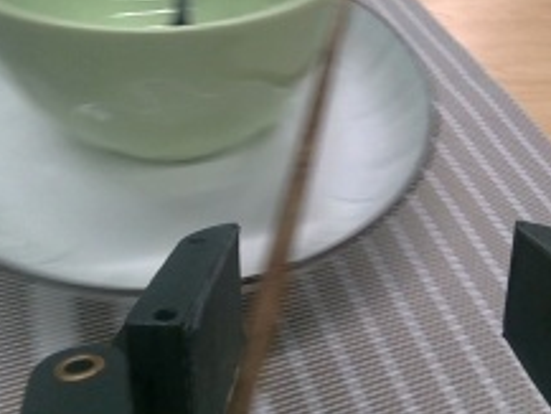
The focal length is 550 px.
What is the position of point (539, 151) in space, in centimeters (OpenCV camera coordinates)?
(11.2, -2.4, 22.6)

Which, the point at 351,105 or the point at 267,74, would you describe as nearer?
the point at 267,74

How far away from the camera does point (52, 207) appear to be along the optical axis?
183 millimetres

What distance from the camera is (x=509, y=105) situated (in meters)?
0.247

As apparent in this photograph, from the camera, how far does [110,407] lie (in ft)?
0.196

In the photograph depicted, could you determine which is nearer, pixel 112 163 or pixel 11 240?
pixel 11 240

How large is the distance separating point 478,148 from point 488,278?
68 mm

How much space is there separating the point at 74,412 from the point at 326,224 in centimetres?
12.4

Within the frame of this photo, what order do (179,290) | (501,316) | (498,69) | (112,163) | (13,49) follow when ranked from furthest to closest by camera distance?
(498,69) > (112,163) > (501,316) > (13,49) > (179,290)

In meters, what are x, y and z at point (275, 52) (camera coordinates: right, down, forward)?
(0.000, -0.042, 0.153)

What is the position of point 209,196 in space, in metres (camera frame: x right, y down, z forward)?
(-0.022, -0.003, 0.190)

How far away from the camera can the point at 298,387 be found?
5.98 inches

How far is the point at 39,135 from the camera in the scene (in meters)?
0.203

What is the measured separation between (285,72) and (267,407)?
9.6 cm

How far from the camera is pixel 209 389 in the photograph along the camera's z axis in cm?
7.7

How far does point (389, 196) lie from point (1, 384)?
0.119m

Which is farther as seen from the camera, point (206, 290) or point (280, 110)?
point (280, 110)

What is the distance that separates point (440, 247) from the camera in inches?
7.41

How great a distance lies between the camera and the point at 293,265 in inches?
5.61

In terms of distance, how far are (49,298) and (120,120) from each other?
57 millimetres

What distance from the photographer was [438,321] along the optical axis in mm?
168

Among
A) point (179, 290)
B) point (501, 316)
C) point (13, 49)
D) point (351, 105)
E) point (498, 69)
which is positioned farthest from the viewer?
point (498, 69)

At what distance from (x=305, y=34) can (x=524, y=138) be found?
0.407ft
